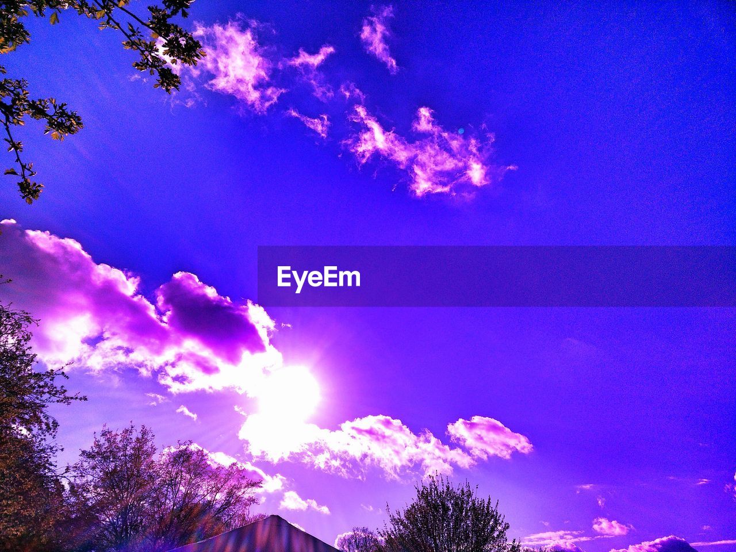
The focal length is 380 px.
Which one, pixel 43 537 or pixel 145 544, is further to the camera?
pixel 145 544

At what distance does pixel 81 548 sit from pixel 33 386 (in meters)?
14.9

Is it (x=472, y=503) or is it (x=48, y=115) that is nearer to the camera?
(x=48, y=115)

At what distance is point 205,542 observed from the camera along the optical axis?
7.96 meters

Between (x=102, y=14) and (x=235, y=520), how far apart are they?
35.1 metres

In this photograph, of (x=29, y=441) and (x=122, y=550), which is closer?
(x=29, y=441)

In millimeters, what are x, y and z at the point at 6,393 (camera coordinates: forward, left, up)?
(12742, 12220, -3950)

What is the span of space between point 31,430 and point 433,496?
53.7ft

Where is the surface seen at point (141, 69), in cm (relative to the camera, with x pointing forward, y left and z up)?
(443, 266, 242)

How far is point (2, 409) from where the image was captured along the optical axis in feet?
41.1

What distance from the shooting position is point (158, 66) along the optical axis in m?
4.52

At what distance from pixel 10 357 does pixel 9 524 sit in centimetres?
607

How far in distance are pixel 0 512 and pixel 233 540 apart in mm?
11299

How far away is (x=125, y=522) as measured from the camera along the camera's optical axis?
23.0 meters

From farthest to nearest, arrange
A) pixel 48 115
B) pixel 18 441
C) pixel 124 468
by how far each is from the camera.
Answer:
1. pixel 124 468
2. pixel 18 441
3. pixel 48 115

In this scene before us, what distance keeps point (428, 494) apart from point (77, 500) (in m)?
20.7

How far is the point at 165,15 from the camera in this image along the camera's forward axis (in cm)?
419

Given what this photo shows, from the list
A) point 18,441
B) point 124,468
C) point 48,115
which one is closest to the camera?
point 48,115

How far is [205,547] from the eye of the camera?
25.6 ft

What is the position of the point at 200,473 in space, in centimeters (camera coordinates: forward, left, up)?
(2817, 1247, -1474)

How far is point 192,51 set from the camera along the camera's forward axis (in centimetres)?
430

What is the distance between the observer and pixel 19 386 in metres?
13.3

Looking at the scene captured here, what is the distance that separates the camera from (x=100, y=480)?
23.3 meters
